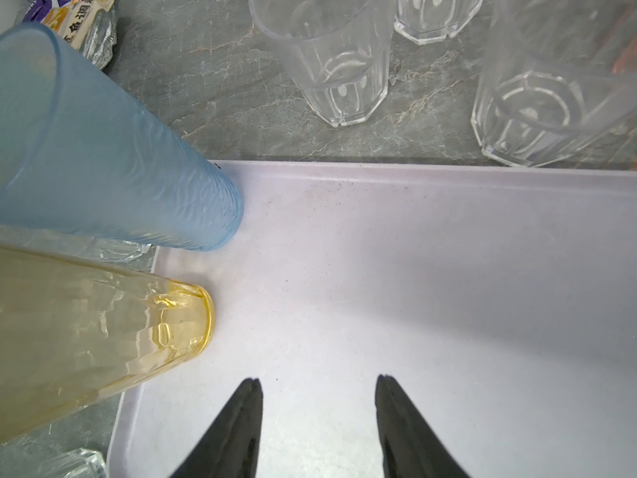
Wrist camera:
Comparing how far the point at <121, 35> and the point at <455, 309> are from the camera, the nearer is the point at <455, 309>.
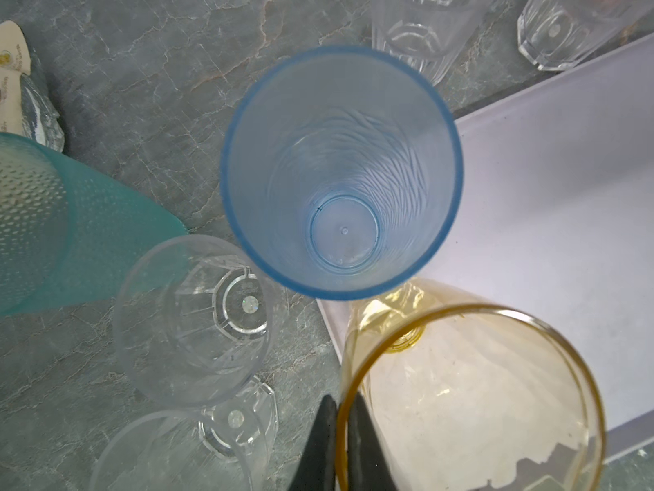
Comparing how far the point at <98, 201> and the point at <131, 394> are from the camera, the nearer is the point at <98, 201>.
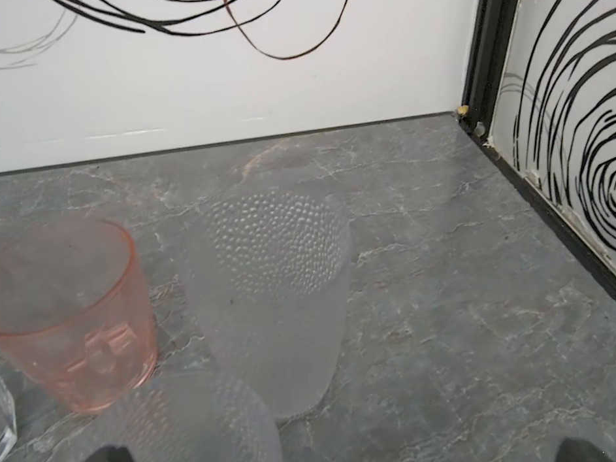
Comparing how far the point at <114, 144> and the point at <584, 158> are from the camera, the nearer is the point at <584, 158>.
